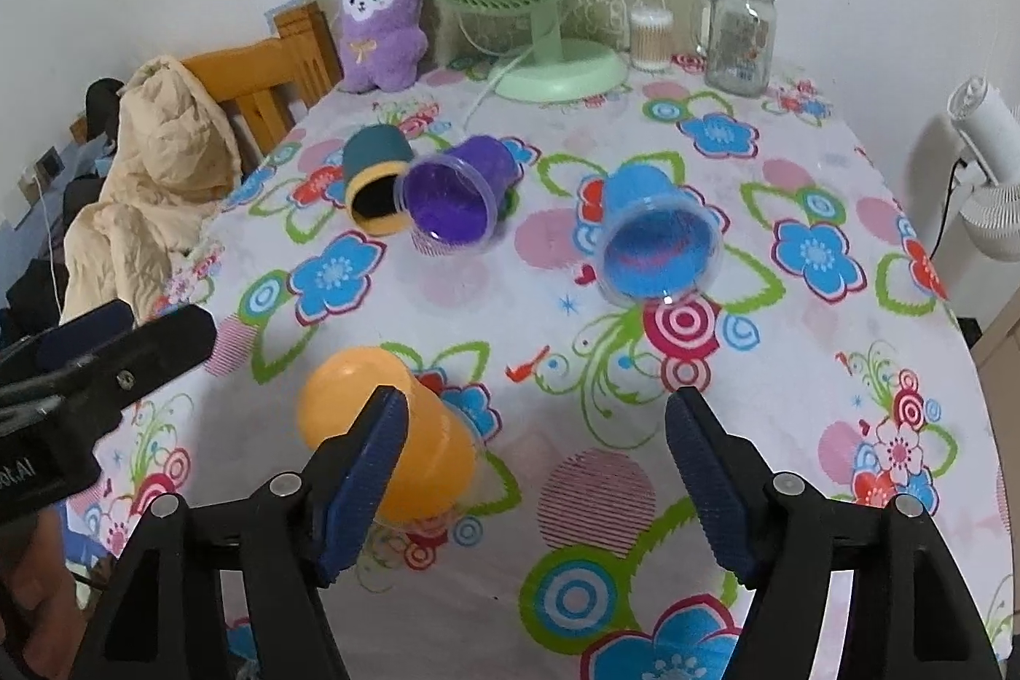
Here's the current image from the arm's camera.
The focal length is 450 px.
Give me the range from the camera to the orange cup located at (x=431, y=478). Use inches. 6.9 inches
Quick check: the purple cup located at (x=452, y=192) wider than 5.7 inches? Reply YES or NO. NO
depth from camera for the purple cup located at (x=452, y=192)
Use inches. 14.4 inches
